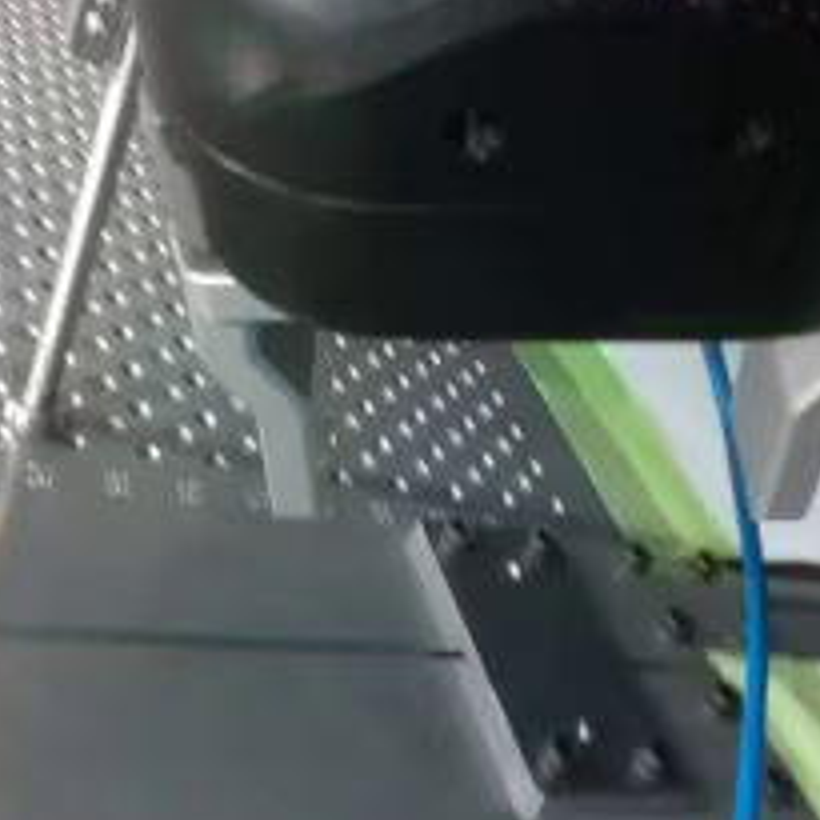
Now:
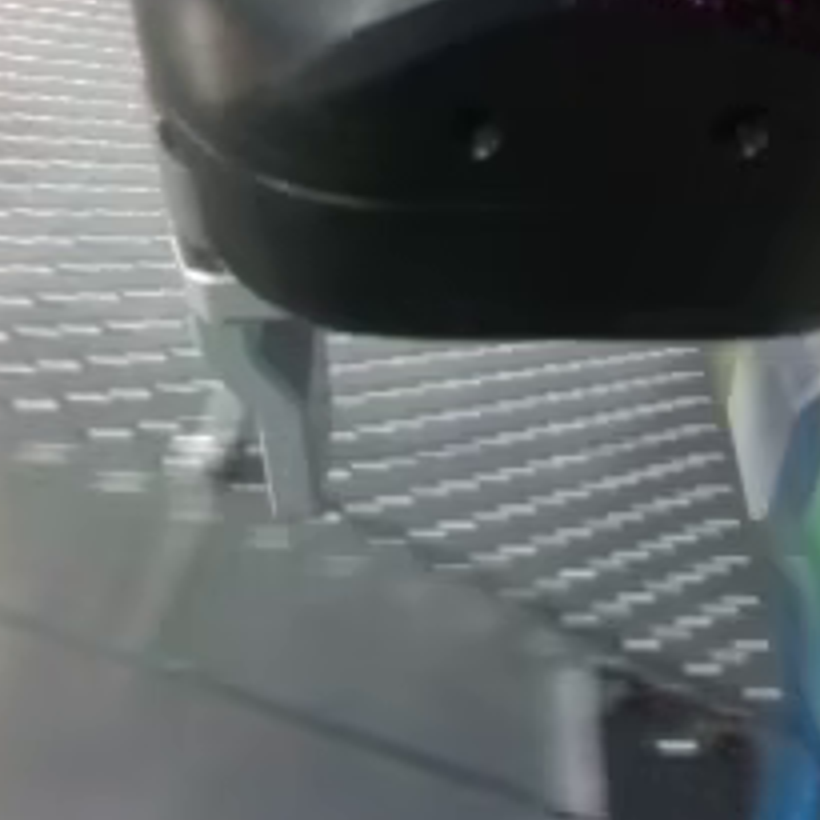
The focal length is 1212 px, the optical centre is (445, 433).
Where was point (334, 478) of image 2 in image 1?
[145, 413]
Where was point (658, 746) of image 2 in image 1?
[511, 574]
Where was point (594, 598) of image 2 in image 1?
[399, 466]
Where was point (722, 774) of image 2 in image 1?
[554, 582]
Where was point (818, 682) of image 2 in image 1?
[593, 488]
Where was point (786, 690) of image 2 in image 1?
[567, 502]
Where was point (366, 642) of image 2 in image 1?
[236, 553]
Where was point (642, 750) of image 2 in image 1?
[490, 580]
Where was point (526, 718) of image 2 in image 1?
[390, 581]
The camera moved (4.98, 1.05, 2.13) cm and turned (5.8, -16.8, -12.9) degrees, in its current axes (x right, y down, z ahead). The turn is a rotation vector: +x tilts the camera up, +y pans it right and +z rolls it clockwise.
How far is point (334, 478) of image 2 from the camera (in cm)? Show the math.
Match in image 1: (145, 413)
Lens distortion: small
Without the rotation = (145, 413) rotated by (-5.8, 16.8, 12.9) degrees = (501, 509)
Disparity in x = 501 - 334 = 167 px
Pixels from centre = 501 - 445 = 56 px
Depth = (focal length * move right - pixels from centre * move ahead) / disparity = (1212 * 4.98 - 56 * 2.13) / 167 = (6035.76 - 119.28) / 167 = 5916.48 / 167 = 35.4 cm
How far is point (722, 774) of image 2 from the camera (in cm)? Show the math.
Match in image 1: (554, 582)
Lens distortion: small
Without the rotation = (554, 582) rotated by (-5.8, 16.8, 12.9) degrees = (881, 788)
Disparity in x = 881 - 722 = 159 px
Pixels from centre = 881 - 445 = 436 px
Depth = (focal length * move right - pixels from centre * move ahead) / disparity = (1212 * 4.98 - 436 * 2.13) / 159 = (6035.76 - 928.68) / 159 = 5107.08 / 159 = 32.1 cm
